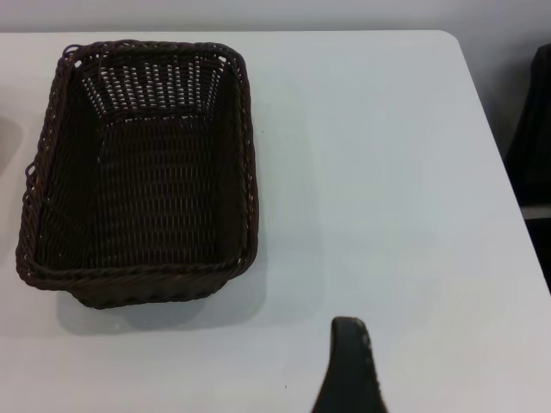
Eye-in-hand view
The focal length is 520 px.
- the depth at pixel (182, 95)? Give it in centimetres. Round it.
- 67 cm
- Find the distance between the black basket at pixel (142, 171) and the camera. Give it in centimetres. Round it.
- 63 cm
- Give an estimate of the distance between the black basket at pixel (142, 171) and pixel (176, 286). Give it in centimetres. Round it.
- 20 cm
